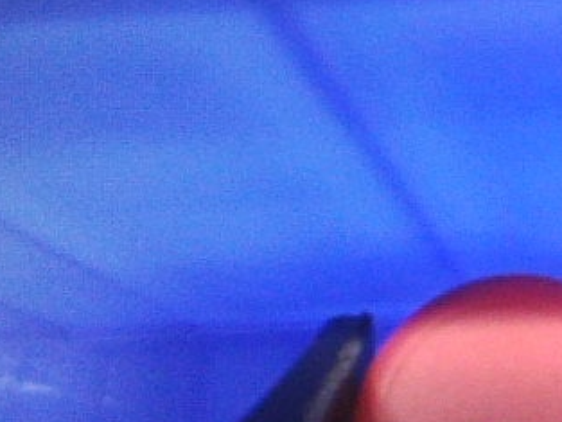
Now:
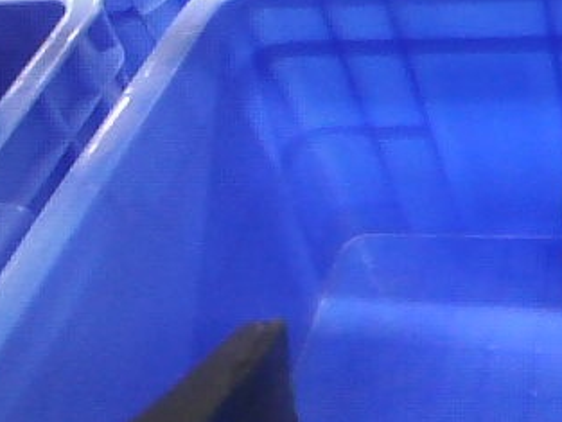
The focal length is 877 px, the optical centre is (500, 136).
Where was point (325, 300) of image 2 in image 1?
out of view
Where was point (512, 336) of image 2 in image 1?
out of view
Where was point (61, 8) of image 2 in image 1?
out of view
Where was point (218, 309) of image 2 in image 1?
out of view
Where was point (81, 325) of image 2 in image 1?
out of view
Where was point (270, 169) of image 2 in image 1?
out of view
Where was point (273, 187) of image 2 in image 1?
out of view
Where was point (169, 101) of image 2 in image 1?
out of view
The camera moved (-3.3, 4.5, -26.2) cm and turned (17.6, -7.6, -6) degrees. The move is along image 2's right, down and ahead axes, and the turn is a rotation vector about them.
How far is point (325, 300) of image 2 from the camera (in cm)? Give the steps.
Same point in image 1: out of view, so can't triangulate
Depth ≈ 42.4 cm
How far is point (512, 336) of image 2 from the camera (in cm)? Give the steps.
Same point in image 1: out of view, so can't triangulate
Depth ≈ 39.3 cm
